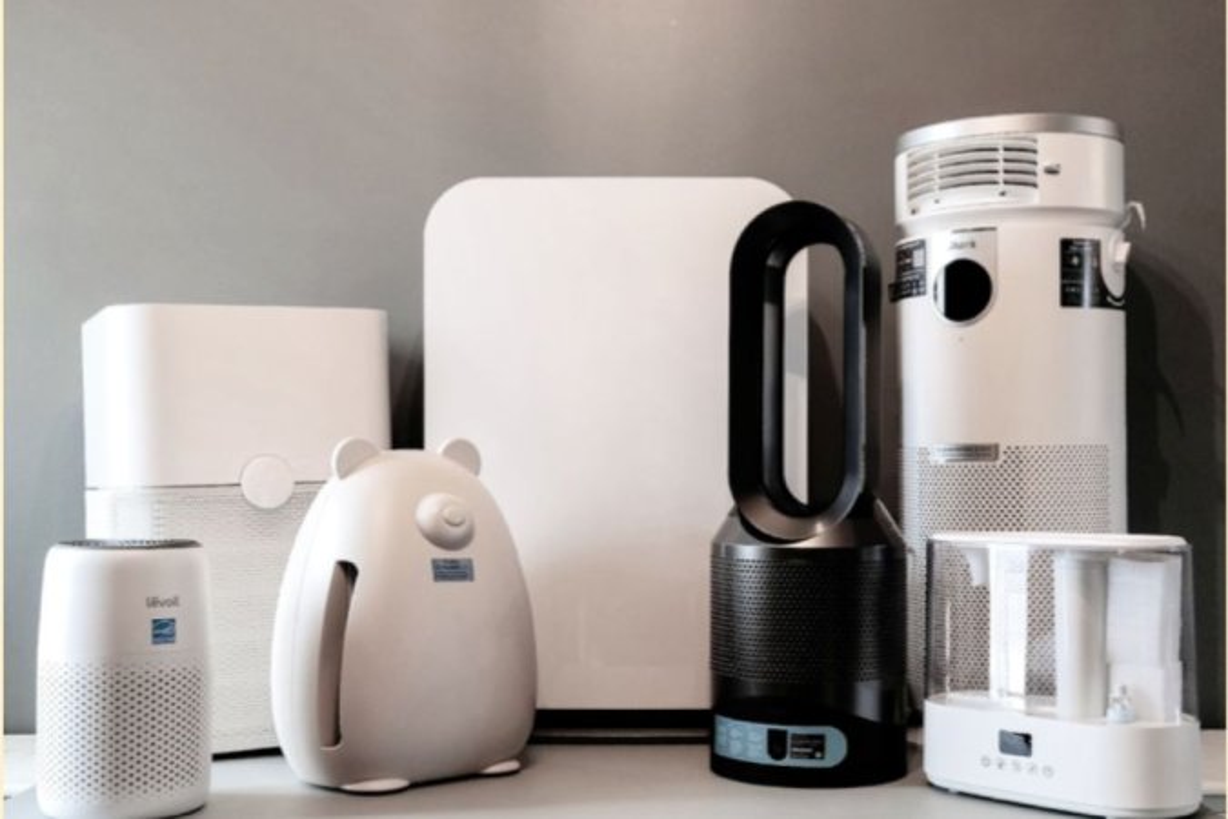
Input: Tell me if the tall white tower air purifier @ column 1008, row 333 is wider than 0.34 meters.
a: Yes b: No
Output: b
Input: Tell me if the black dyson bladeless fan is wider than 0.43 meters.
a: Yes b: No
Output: b
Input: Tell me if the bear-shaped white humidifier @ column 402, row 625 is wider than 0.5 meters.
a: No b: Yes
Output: a
